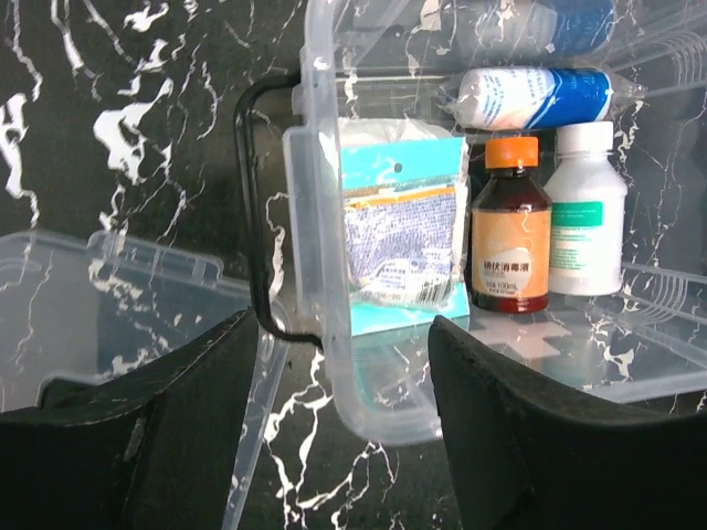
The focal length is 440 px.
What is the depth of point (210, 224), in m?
0.249
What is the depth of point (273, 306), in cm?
26.4
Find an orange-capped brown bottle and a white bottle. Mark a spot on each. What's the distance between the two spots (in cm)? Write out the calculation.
Orange-capped brown bottle: pixel (509, 243), depth ≈ 24.0 cm
White bottle: pixel (588, 192), depth ≈ 24.2 cm
Offset in the image plane ≈ 5.4 cm
Depth offset = 24.2 − 24.0 = 0.2 cm
Distance = √(offset in the image plane² + depth offset²) = √(5.4² + 0.2²) = 5.4 cm
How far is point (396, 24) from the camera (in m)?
0.248
